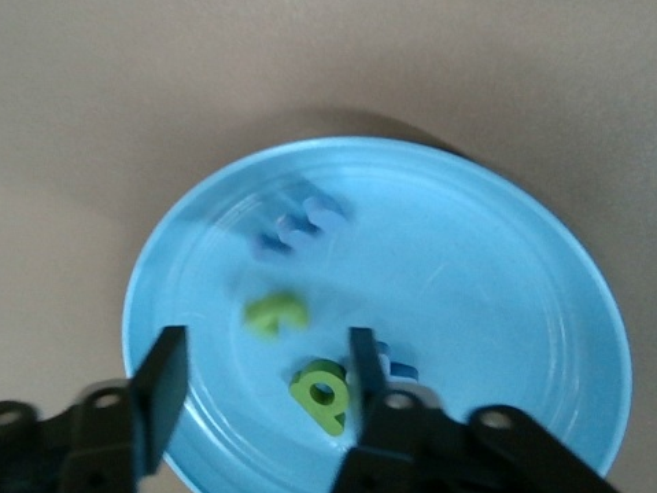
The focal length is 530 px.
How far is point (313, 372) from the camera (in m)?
0.23
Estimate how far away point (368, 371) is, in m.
0.13
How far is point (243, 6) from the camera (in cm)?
20.6
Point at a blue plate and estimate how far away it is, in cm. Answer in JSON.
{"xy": [482, 294], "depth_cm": 21.3}
